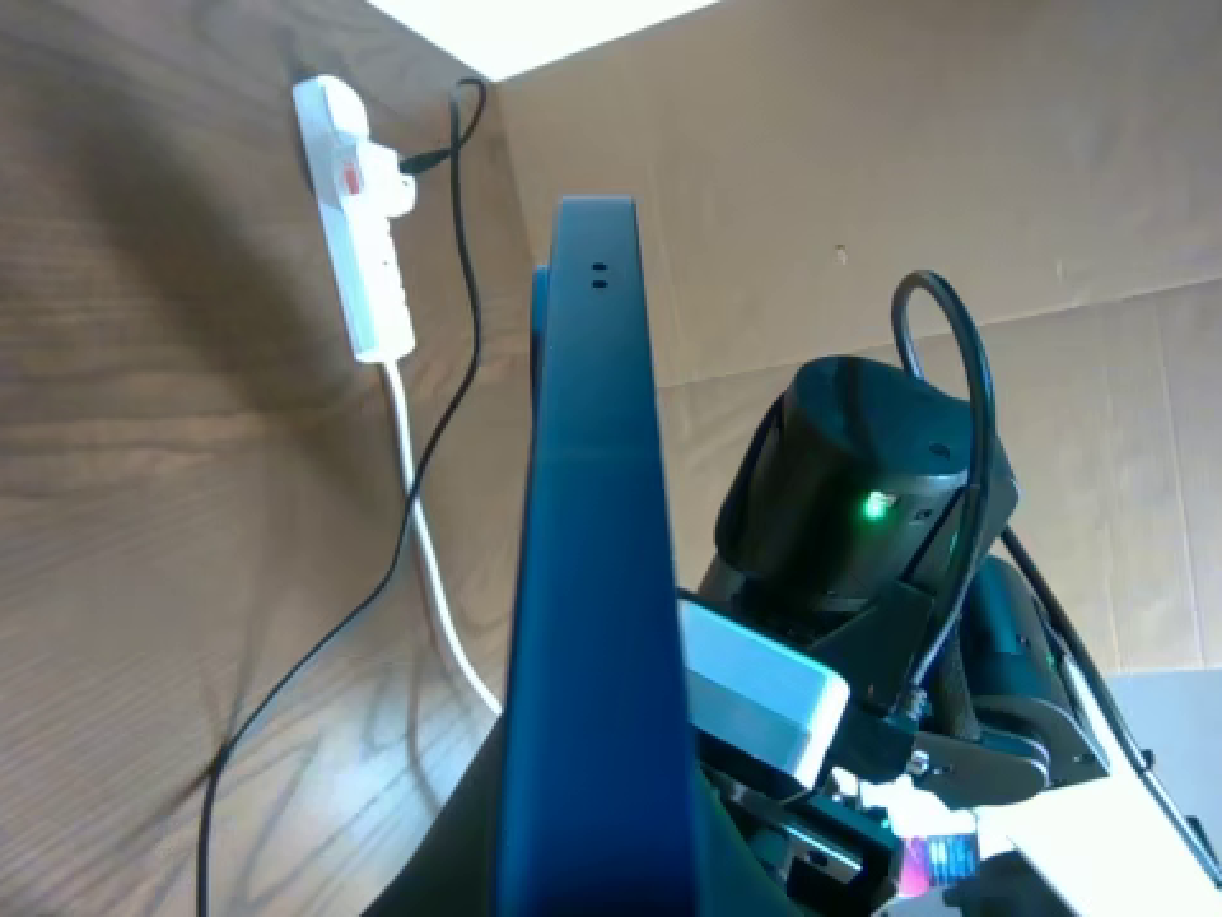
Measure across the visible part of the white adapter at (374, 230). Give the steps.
True size ~ 20.3 cm
Opposite edges: (338, 79), (404, 354)
Size in the image = sqrt((404 - 338)**2 + (354 - 79)**2) = 283 px
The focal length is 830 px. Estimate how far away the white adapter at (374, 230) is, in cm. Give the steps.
Depth = focal length * true size / size in the image = 830 * 20.3 / 283 = 59.5 cm
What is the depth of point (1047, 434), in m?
0.868
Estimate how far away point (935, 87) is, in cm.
83.6
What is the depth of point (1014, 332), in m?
0.858
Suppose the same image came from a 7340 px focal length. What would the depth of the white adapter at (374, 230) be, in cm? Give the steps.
Depth = focal length * true size / size in the image = 7340 * 20.3 / 283 = 526.5 cm
